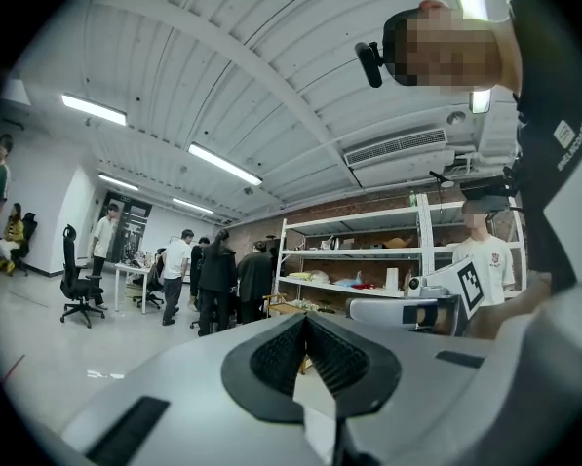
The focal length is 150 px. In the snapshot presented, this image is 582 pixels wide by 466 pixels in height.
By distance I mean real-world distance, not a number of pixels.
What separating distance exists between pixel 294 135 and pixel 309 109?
19.35 inches

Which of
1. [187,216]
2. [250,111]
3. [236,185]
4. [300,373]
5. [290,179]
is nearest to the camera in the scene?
[300,373]

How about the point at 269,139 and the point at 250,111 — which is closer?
the point at 250,111

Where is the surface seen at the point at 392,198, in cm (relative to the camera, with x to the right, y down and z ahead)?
(156.1, -55.4, 196.4)

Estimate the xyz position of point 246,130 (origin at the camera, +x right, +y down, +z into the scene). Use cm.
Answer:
(-64.2, -143.9, 180.6)

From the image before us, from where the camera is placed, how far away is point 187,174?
3.002 meters

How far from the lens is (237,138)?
1962 millimetres

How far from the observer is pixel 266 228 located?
400.1 centimetres

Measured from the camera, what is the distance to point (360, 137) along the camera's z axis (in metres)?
1.656

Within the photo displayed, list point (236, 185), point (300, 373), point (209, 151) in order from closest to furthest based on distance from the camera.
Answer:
1. point (300, 373)
2. point (209, 151)
3. point (236, 185)

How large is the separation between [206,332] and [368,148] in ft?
10.448

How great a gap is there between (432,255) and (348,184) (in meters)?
2.076

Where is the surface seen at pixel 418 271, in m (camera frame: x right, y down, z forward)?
(1.626, 0.485, 1.461)

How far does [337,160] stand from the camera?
1901 millimetres

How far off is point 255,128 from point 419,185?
8.168ft

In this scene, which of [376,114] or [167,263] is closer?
[376,114]

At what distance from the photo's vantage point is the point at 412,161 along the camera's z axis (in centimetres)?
137.8

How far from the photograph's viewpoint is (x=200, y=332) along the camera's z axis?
161.7 cm

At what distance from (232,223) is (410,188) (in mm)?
5401

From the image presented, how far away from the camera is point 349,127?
1558 mm

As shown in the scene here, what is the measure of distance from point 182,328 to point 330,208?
3267 millimetres

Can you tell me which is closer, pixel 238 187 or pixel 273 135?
pixel 273 135

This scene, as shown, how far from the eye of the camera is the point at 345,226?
2.060 m
